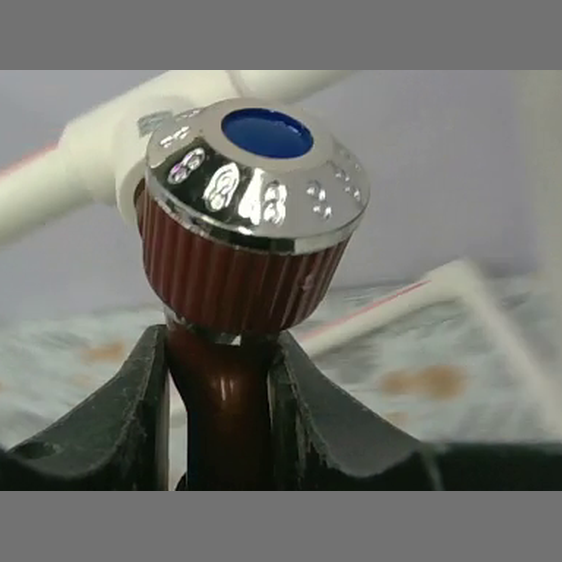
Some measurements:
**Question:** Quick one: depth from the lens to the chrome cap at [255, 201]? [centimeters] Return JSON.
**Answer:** {"result_cm": 9.7}

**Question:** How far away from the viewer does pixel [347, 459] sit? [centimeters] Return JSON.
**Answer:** {"result_cm": 7.1}

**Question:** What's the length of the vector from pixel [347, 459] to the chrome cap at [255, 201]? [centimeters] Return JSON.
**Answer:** {"result_cm": 4.6}

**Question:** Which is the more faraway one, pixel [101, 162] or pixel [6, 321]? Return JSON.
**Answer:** {"result": "pixel [6, 321]"}

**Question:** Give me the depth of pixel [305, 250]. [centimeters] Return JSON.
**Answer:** {"result_cm": 9.9}

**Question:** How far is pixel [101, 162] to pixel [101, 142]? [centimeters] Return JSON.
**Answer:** {"result_cm": 0.7}

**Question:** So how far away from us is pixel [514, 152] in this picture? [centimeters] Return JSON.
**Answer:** {"result_cm": 49.2}

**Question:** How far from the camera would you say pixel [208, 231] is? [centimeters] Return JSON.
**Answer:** {"result_cm": 9.6}

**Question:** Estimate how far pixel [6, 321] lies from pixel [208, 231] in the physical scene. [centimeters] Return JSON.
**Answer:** {"result_cm": 86.9}

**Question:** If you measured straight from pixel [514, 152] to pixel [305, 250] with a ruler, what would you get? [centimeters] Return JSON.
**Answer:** {"result_cm": 44.8}

